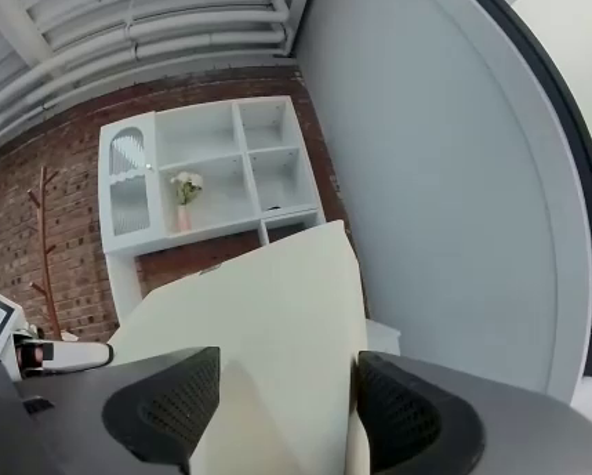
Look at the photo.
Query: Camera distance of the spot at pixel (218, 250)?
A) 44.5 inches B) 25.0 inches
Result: A)
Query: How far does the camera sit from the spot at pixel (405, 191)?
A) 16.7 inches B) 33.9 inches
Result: B)
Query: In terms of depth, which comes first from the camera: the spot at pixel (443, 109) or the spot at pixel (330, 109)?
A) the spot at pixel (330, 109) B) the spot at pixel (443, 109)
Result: B)
